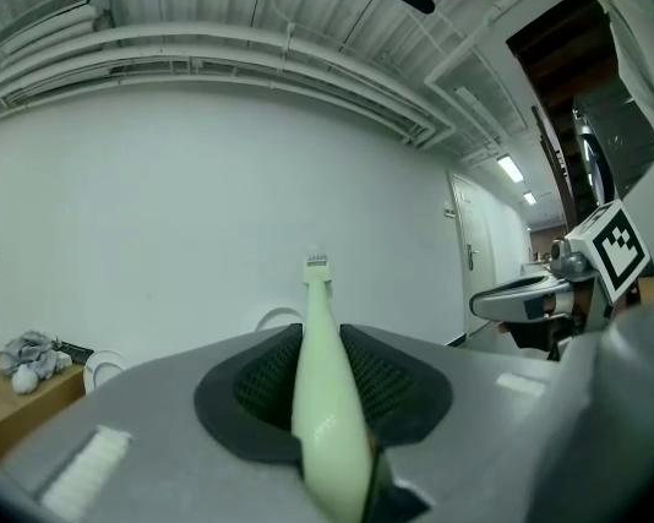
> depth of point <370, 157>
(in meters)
1.37 meters
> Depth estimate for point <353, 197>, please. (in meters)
1.25 meters
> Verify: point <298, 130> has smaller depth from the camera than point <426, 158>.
Yes
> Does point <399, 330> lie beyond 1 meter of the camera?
Yes
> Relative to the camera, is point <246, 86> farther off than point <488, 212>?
No
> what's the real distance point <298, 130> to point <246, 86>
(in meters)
0.56 meters
